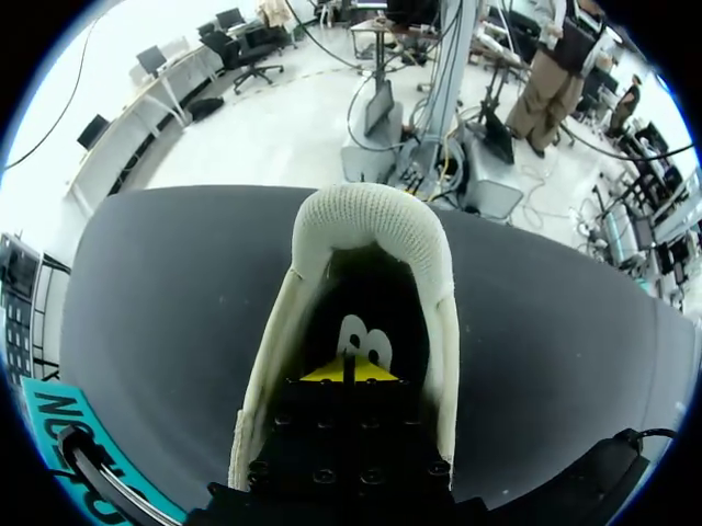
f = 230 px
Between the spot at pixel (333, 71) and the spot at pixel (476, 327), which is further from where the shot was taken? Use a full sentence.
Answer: Of the spot at pixel (476, 327) and the spot at pixel (333, 71), the one sitting further away is the spot at pixel (333, 71).
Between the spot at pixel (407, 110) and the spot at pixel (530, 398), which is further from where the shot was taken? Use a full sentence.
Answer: Of the spot at pixel (530, 398) and the spot at pixel (407, 110), the one sitting further away is the spot at pixel (407, 110).
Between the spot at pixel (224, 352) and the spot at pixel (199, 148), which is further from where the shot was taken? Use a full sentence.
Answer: Of the spot at pixel (199, 148) and the spot at pixel (224, 352), the one sitting further away is the spot at pixel (199, 148).
